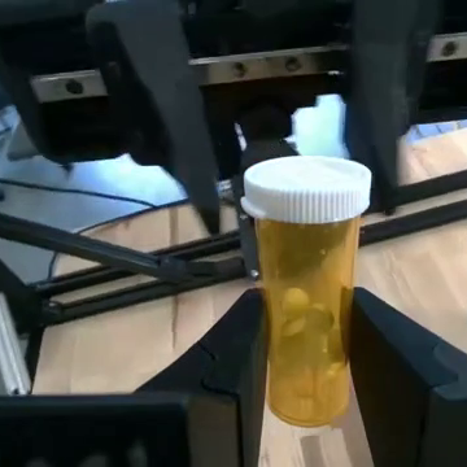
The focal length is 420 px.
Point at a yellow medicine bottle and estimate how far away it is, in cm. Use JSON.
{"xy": [305, 201], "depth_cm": 8.5}
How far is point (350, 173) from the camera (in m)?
0.09
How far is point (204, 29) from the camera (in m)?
0.14
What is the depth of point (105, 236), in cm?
67.6
